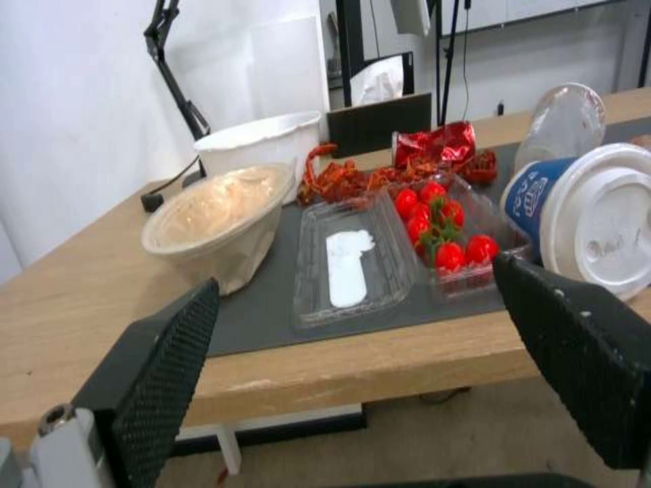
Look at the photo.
Say the depth of the spot at 618,442.
Options: 0.07 meters | 0.25 meters | 0.13 meters
0.07 meters
Does the camera see the spot at 304,341 at a greater distance than the spot at 165,341?
Options: No | Yes
Yes
Depth of the spot at 196,415 from the viewer?
Options: 1.19 meters | 0.70 meters | 0.24 meters | 0.41 meters
0.24 meters
Kindly provide the distance between the spot at 39,332 and the spot at 110,252.
Options: 0.17 meters | 0.10 meters
0.17 meters
Measure how much further back the spot at 110,252 is relative to the spot at 39,332.
Options: 0.66 meters | 0.15 meters | 0.32 meters | 1.38 meters
0.15 meters
Can you measure the spot at 350,120 to the spot at 196,415?
Options: 0.55 meters | 0.89 meters
0.55 meters
If I'm looking through this camera, how far away is the spot at 350,120?
Options: 0.47 meters | 0.68 meters
0.68 meters
Measure how far the spot at 618,442 and the spot at 304,341 are from each other.
Options: 0.10 meters | 0.21 meters | 0.05 meters
0.21 meters
